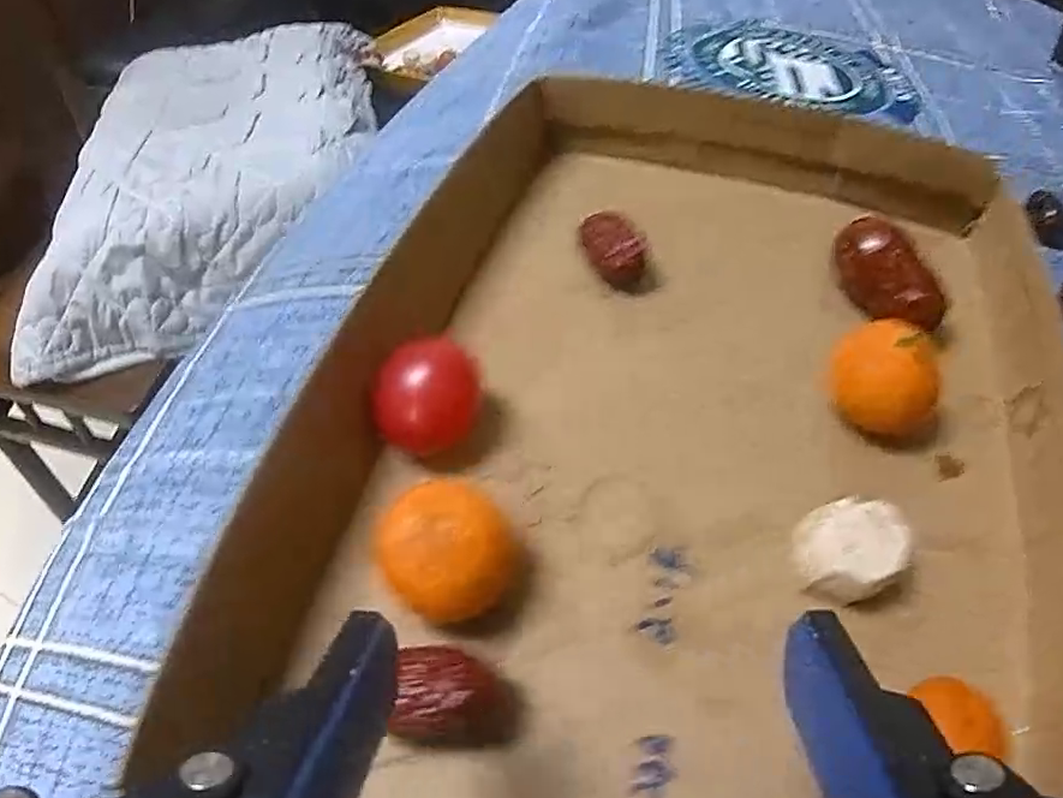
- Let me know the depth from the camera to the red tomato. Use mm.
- 187 millimetres.
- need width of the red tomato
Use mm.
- 28 millimetres.
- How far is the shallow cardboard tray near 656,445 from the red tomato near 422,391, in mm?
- 67 millimetres.
